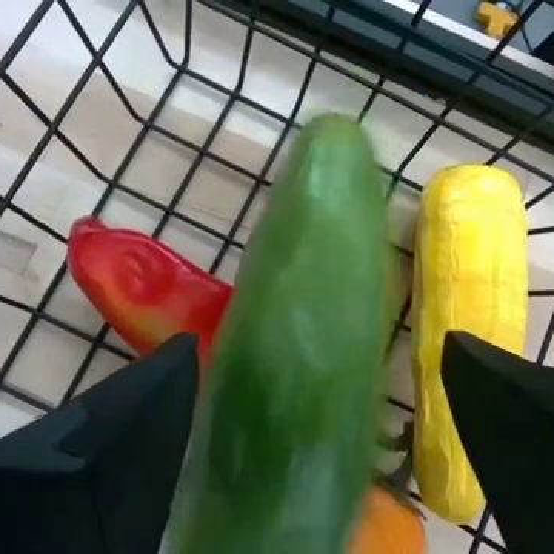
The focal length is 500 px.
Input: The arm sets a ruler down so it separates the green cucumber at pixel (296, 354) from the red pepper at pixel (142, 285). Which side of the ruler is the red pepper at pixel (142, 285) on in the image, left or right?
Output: left
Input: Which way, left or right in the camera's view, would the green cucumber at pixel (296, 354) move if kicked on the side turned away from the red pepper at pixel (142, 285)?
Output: left
